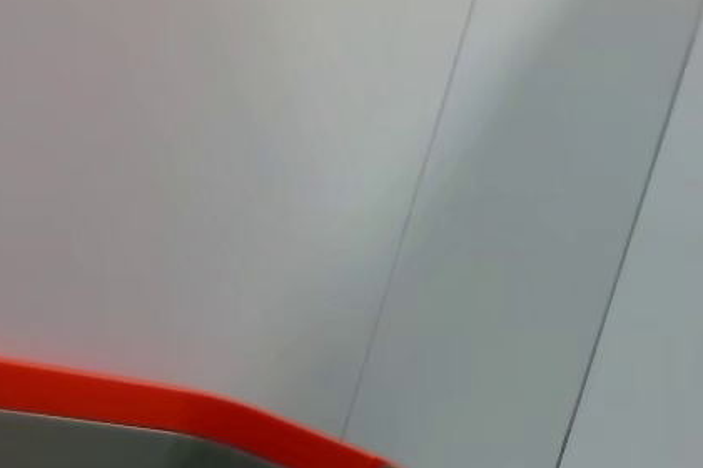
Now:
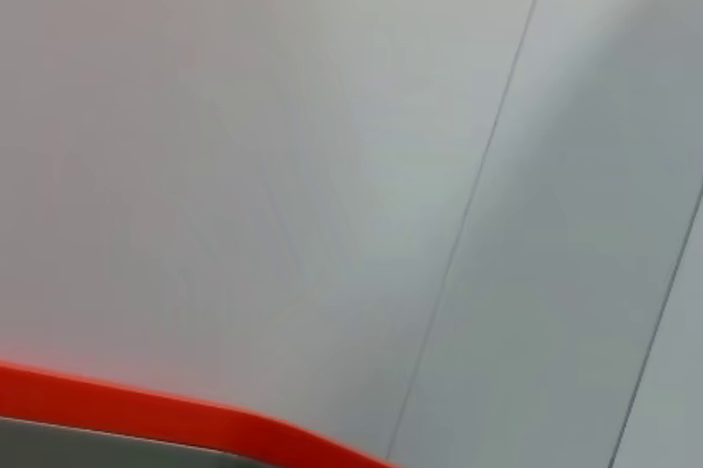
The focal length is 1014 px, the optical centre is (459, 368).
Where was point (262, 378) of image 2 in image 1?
[216, 359]
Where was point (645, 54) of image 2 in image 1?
[593, 29]
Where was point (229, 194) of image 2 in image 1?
[177, 178]
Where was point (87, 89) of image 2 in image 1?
[30, 77]
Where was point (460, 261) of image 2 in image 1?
[411, 239]
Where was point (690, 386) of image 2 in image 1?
[642, 357]
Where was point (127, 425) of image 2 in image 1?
[80, 409]
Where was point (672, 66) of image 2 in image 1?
[620, 40]
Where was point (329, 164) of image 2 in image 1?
[277, 146]
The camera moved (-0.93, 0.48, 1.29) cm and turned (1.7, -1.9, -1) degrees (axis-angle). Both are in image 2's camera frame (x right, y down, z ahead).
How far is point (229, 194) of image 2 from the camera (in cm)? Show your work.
In image 1: (177, 178)
Lens distortion: small
With the camera's turn undone = (177, 178) rotated by (-1.7, 1.9, 1) degrees = (217, 206)
Shift in x = 217 − 229 = -12 px
Pixels from centre = 217 − 459 = -242 px
Depth = (focal length × move right − pixels from centre × move ahead) / shift = (1014 × (-0.93) − (-242) × 1.29) / (-12) = (-943.02 − (-312.18)) / (-12) = -630.84 / (-12) = 52.6 cm
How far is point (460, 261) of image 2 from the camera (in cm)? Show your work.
In image 1: (411, 239)
Lens distortion: small
With the camera's turn undone = (411, 239) rotated by (-1.7, 1.9, 1) degrees = (447, 269)
Shift in x = 447 − 460 = -13 px
Pixels from centre = 447 − 459 = -12 px
Depth = (focal length × move right − pixels from centre × move ahead) / shift = (1014 × (-0.93) − (-12) × 1.29) / (-13) = (-943.02 − (-15.48)) / (-13) = -927.54 / (-13) = 71.3 cm
